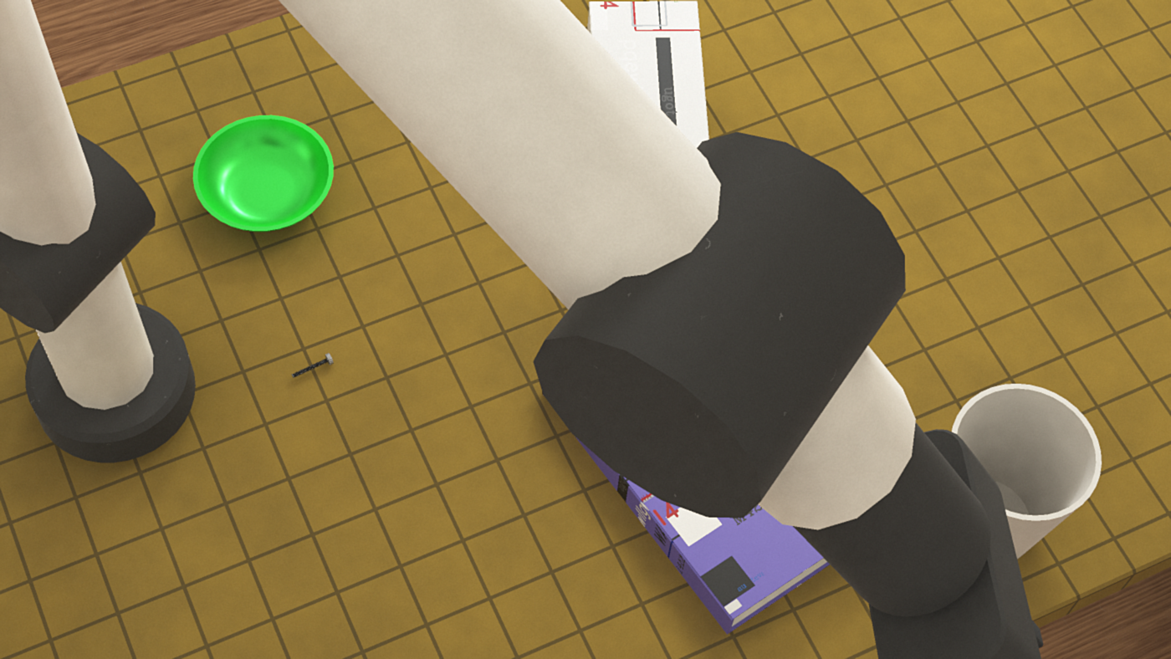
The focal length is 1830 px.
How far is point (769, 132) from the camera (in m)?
1.226
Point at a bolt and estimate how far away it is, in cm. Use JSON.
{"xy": [315, 365], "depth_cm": 112.2}
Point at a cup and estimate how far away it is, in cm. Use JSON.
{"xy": [1032, 455], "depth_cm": 106.8}
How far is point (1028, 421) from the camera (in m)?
1.049
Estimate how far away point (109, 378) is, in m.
1.040
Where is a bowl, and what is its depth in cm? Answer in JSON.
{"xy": [263, 173], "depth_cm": 118.9}
